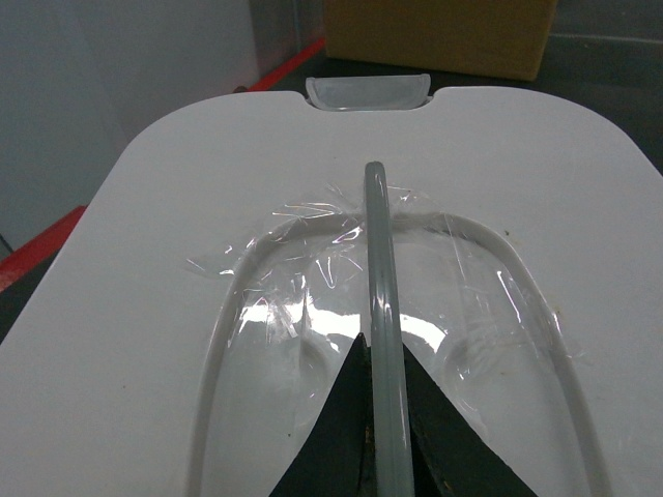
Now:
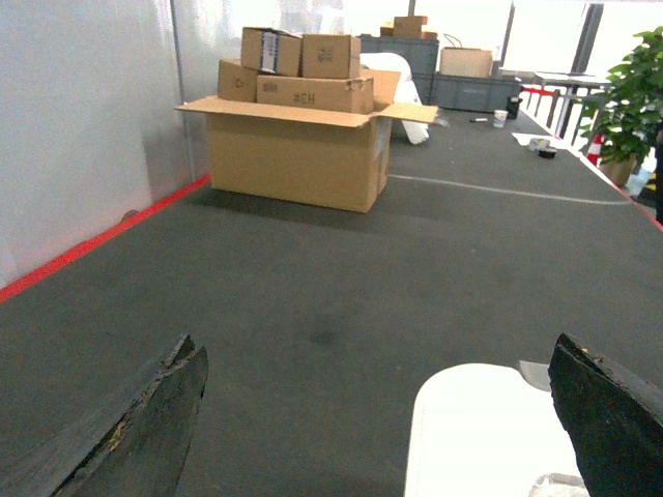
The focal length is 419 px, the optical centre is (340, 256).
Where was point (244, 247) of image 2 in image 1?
hidden
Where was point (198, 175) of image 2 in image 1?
[305, 41]
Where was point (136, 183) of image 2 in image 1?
[242, 50]
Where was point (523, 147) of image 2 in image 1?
out of view
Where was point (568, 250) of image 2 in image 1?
out of view
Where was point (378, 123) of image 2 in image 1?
out of view
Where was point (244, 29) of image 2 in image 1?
out of view
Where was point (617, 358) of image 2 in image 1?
out of view
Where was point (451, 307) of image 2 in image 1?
out of view
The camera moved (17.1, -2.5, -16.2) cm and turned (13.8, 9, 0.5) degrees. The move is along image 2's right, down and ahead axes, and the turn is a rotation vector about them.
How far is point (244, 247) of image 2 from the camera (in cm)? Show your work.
Same point in image 1: hidden, so can't triangulate
Estimated depth ≈ 89.8 cm
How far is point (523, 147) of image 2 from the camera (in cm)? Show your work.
Same point in image 1: out of view, so can't triangulate
Estimated depth ≈ 192.2 cm
